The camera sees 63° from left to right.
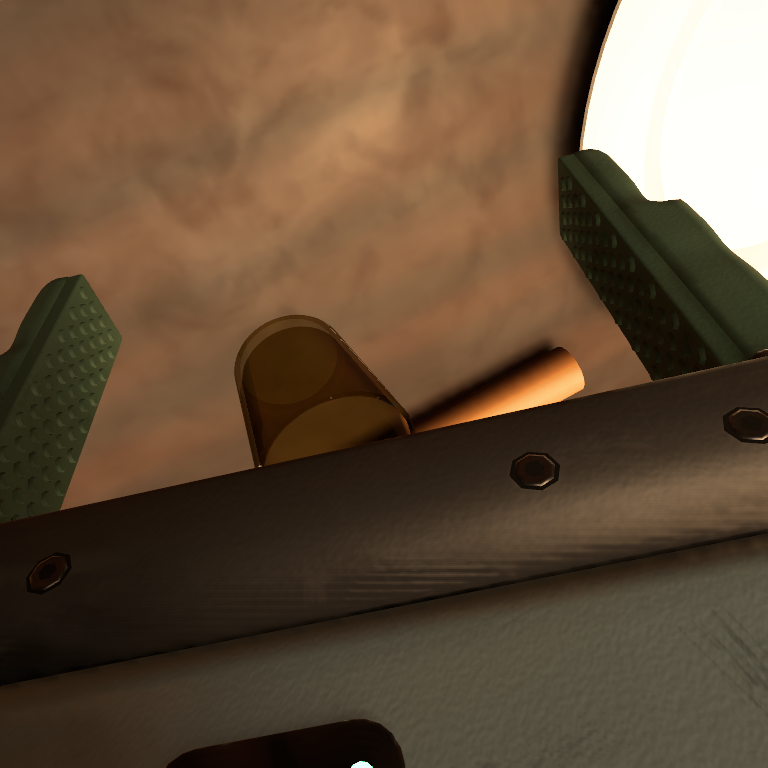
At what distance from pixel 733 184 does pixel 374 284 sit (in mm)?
194

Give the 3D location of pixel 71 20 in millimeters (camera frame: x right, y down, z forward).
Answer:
(-93, -108, 186)

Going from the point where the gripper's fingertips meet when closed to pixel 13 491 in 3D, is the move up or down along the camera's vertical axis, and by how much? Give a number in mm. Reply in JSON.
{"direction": "down", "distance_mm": 49}

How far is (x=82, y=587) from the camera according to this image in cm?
6.2

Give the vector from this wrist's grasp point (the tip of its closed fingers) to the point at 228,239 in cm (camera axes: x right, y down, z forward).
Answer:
(-4.5, -2.4, 9.0)

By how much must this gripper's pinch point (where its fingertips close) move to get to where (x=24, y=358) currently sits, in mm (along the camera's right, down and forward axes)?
(-57, 26, -26)

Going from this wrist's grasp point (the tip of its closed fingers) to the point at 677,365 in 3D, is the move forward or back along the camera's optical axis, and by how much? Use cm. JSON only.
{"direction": "back", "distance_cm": 5.2}

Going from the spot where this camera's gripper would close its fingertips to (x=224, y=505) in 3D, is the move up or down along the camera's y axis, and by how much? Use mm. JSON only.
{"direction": "down", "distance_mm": 44}

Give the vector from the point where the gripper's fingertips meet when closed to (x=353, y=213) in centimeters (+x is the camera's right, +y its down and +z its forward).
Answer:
(0.2, -3.8, 10.4)

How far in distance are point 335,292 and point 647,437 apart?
21.8 centimetres

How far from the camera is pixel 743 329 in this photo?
86mm

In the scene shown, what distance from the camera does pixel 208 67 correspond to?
0.676 feet

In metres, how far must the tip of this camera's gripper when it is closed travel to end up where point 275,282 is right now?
0.112

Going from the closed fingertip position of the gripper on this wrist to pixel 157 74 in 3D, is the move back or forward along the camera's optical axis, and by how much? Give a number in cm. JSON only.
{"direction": "forward", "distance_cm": 5.3}

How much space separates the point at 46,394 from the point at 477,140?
19.8 centimetres

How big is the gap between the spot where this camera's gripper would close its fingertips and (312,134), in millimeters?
102

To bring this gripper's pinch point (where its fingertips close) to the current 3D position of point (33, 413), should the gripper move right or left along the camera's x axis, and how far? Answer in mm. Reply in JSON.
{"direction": "left", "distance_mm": 51}

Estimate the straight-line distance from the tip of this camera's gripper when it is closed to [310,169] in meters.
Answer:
0.102

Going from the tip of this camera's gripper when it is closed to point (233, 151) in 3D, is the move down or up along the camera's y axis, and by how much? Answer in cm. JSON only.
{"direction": "up", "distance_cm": 5.2}

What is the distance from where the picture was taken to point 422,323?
0.296 meters
